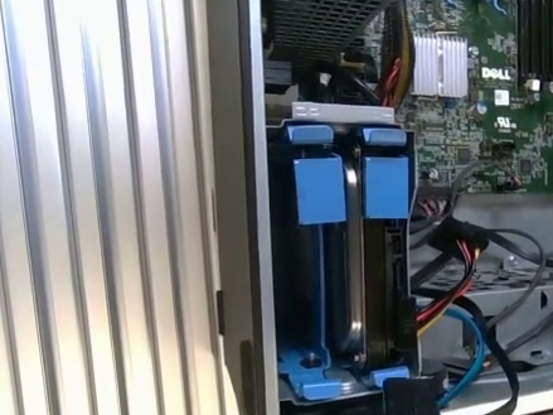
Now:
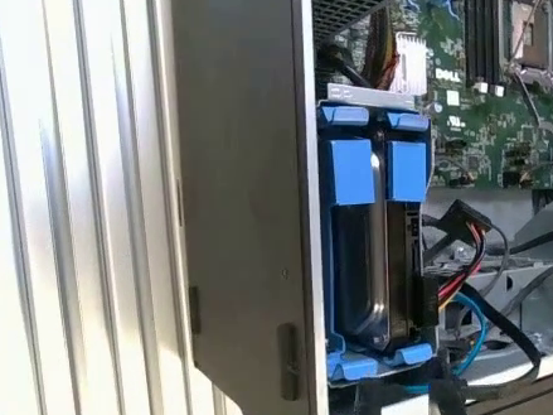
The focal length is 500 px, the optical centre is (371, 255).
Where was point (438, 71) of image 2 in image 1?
[485, 70]
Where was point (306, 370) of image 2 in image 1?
[257, 387]
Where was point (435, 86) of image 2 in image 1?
[480, 86]
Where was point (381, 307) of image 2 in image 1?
[358, 325]
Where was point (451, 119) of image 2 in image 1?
[499, 120]
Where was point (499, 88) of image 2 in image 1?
out of view
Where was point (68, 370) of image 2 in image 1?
[113, 361]
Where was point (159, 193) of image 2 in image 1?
[195, 202]
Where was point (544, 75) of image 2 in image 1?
out of view
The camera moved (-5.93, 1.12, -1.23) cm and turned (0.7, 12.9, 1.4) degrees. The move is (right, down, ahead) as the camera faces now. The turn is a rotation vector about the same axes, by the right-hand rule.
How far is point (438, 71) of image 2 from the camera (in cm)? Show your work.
Match in image 1: (485, 70)
Lens distortion: small
Corrected for the turn = (485, 70) rotated by (-0.7, -12.9, -1.4) degrees = (366, 80)
Disparity in x = 366 - 438 = -72 px
Pixels from centre = 366 - 371 = -5 px
Depth = (focal length · move right - pixels from centre · move ahead) / disparity = (500 · (-5.93) - (-5) · (-1.23)) / (-72) = (-2965 - 6.15) / (-72) = -2971.15 / (-72) = 41.3 cm
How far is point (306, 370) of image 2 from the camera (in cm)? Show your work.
Match in image 1: (257, 387)
Lens distortion: small
Corrected for the turn = (257, 387) rotated by (-0.7, -12.9, -1.4) degrees = (133, 409)
Disparity in x = 133 - 306 = -173 px
Pixels from centre = 133 - 371 = -238 px
Depth = (focal length · move right - pixels from centre · move ahead) / disparity = (500 · (-5.93) - (-238) · (-1.23)) / (-173) = (-2965 - 292.74) / (-173) = -3257.74 / (-173) = 18.8 cm
